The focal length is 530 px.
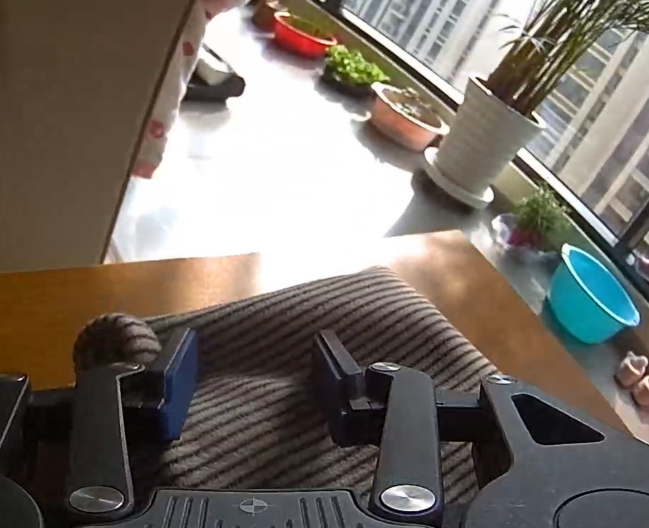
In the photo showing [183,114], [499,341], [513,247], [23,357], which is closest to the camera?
[23,357]

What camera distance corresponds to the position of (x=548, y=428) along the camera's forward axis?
8.6cm

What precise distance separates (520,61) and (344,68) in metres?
0.871

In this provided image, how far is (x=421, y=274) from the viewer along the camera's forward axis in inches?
14.05

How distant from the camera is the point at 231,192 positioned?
1.324 metres

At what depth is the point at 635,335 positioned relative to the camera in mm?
1721

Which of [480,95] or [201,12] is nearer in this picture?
[201,12]

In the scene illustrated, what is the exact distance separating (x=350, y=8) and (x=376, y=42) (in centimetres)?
33.4

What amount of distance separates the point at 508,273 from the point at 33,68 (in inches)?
62.32

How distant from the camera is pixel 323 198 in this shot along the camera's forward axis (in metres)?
1.537

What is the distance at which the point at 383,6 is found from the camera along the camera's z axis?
8.357ft

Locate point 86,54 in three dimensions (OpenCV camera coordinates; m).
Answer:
(-0.258, -0.230, 0.506)

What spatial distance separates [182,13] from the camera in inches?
21.55

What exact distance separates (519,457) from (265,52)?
2444 mm

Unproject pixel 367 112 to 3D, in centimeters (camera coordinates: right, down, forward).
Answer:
(19.8, -65.5, 224.8)

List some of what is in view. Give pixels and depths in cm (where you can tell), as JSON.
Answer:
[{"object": "blue basin", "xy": [592, 296]}, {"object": "potted palm", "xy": [483, 133], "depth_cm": 175.2}]

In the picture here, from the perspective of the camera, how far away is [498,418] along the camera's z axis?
85 mm

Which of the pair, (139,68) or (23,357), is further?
(139,68)
